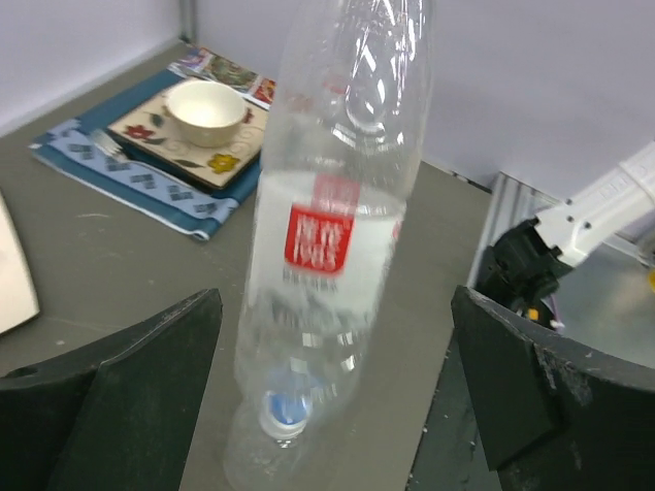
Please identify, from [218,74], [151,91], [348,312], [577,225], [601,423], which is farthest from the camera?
[218,74]

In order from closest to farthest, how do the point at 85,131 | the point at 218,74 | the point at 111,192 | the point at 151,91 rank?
the point at 111,192 → the point at 85,131 → the point at 151,91 → the point at 218,74

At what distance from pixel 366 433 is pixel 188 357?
384mm

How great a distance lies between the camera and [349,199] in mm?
147

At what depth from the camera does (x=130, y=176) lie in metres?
0.589

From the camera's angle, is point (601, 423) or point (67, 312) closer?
point (601, 423)

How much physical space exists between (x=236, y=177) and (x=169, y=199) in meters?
0.103

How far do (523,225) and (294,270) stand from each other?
16.71 inches

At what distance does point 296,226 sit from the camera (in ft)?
0.489

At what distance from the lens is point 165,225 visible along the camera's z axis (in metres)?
0.555

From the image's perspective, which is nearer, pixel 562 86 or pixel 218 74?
pixel 562 86

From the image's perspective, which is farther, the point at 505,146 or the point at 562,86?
the point at 505,146

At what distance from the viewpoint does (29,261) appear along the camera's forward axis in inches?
18.99

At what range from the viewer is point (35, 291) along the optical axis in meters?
0.462

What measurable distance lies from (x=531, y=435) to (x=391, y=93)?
112 mm

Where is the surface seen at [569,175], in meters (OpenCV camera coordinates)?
(0.451, -0.130, 0.739)

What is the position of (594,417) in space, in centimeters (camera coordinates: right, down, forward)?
(4.4, 2.9, 6.6)

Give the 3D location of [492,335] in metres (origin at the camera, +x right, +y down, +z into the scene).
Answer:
(0.046, 0.025, 0.110)

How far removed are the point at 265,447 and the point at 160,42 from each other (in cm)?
84.7

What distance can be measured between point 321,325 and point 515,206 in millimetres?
685

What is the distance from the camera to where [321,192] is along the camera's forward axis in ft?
0.476

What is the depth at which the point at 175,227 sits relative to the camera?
55.5 cm

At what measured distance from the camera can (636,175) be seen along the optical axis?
411 millimetres
